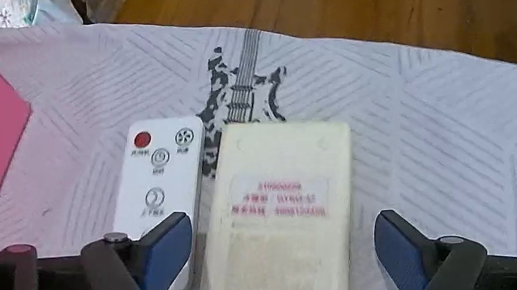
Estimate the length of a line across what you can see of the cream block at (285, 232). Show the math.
Physical span ≈ 5.3 cm
Endpoints: (208, 230), (350, 234)
Apparent span = √((350 - 208)² + (234 - 230)²) = 142 px
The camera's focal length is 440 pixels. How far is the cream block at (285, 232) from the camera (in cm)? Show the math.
Depth = focal length × physical span / apparent span = 440 × 5.3 / 142 = 16.4 cm
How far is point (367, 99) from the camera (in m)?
0.20
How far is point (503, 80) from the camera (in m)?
0.19
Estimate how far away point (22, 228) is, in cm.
19.7
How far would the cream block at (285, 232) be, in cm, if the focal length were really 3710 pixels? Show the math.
Depth = focal length × physical span / apparent span = 3710 × 5.3 / 142 = 138.5 cm
